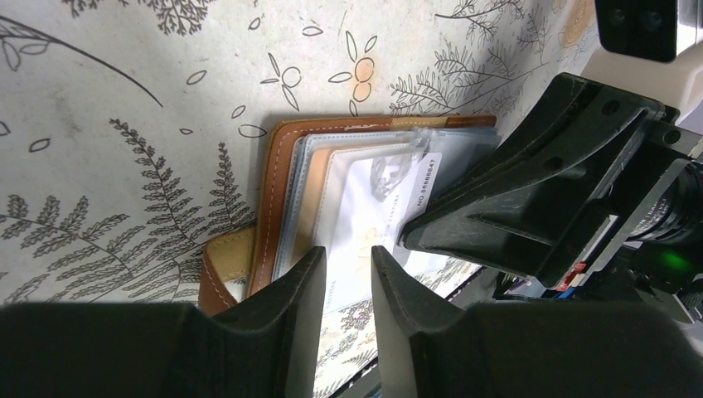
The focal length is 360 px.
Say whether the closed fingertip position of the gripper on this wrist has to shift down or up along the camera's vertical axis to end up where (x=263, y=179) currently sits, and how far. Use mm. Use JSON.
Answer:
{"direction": "up", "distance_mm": 27}

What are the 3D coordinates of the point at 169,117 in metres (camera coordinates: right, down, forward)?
(-0.048, -0.022, 0.092)

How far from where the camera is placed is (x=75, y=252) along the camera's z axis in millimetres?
93

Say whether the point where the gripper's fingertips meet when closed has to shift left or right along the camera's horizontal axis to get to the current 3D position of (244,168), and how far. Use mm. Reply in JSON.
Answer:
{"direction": "left", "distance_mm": 33}

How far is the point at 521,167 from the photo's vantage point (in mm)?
174

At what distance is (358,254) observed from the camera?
171 mm

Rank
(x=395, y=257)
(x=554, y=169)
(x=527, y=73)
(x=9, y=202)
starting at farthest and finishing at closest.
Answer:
(x=527, y=73)
(x=395, y=257)
(x=554, y=169)
(x=9, y=202)

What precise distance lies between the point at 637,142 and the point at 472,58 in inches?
3.27

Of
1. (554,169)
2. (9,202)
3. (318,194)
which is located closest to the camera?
(9,202)

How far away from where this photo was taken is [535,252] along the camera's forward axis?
19.3 cm

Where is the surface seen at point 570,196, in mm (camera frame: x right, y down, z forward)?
(108, -3, 175)

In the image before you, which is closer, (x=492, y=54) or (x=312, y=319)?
(x=312, y=319)

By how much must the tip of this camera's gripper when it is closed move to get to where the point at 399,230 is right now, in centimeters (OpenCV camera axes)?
(2.6, -0.4, 3.3)

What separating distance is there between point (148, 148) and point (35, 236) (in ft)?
0.108

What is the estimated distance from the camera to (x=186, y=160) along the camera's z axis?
101mm

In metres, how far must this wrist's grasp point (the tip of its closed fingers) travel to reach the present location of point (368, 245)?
0.024

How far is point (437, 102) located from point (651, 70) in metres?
0.105

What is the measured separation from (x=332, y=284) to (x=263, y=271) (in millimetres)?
43

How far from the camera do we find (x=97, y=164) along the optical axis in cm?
8.6

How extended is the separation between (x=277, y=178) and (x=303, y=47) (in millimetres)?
42

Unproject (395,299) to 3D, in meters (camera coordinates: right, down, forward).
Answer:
(0.010, 0.023, 0.086)

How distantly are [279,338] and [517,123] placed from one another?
242 millimetres

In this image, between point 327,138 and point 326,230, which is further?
point 326,230

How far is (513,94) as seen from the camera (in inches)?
8.81

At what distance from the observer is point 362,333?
24.5 cm

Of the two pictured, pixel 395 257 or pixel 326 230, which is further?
pixel 395 257

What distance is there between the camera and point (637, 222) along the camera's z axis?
0.169 metres
